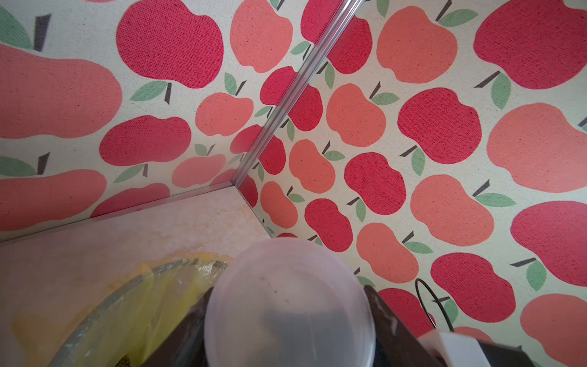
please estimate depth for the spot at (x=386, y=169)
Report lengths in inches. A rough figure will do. ~23 in
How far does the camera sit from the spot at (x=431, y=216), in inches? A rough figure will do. ~21 in
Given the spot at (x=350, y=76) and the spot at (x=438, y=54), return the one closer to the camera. The spot at (x=438, y=54)
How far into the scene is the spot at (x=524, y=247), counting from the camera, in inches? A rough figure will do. ~18 in
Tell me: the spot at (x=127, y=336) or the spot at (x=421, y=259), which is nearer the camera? The spot at (x=127, y=336)
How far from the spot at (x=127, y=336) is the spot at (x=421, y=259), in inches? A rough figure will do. ~26 in
